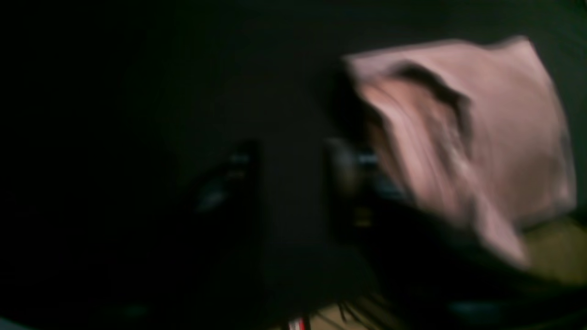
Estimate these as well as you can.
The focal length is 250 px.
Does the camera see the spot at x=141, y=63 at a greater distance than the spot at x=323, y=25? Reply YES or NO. NO
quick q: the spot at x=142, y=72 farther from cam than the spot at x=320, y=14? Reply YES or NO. NO
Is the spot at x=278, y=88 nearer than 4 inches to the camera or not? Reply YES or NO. NO
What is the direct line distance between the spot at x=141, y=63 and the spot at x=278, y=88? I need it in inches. 3 inches
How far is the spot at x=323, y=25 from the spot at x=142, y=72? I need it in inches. 5 inches
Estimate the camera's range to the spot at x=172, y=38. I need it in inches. 6 inches
